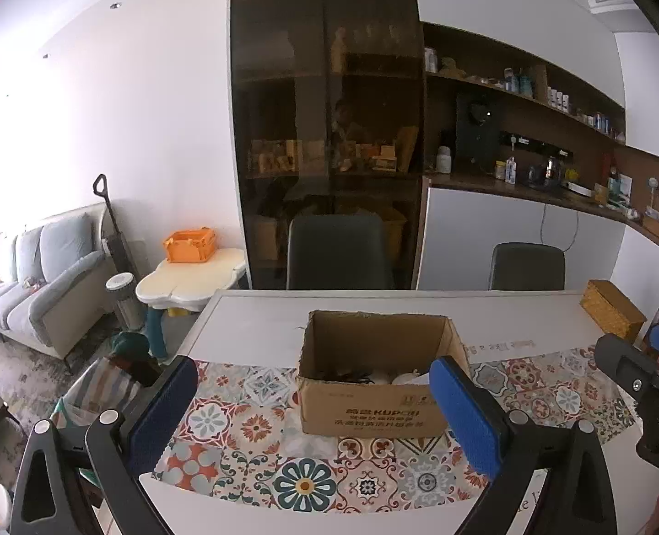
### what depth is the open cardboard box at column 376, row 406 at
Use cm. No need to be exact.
~34 centimeters

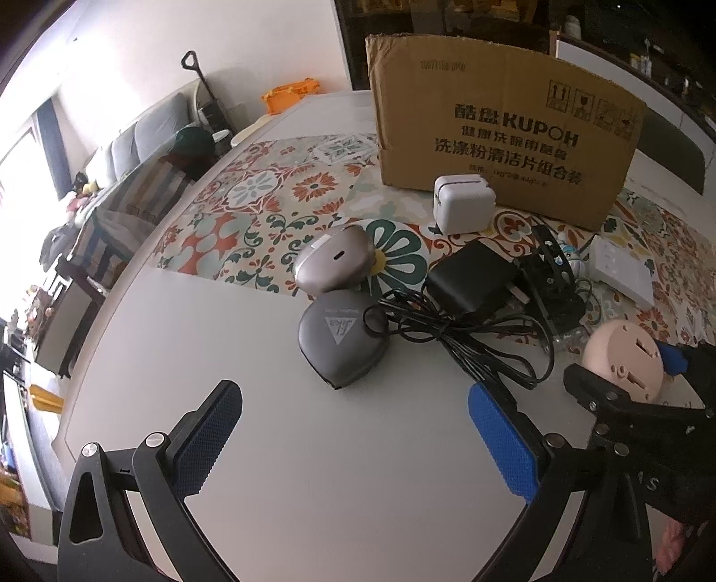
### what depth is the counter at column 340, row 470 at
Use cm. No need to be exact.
~13 centimeters

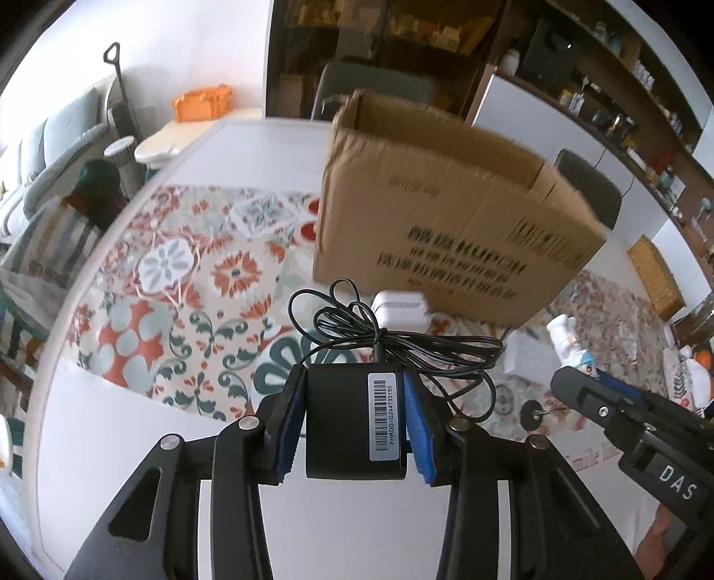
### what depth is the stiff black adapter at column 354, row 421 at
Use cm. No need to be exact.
~10 centimeters

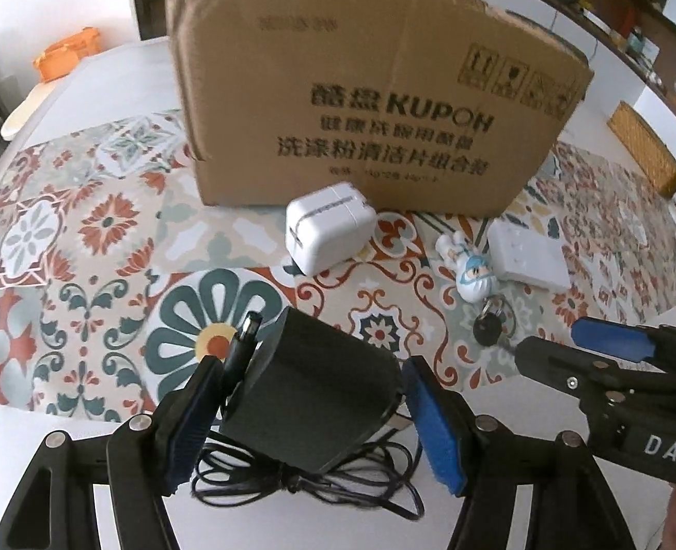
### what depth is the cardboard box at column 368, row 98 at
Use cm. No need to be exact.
~14 centimeters

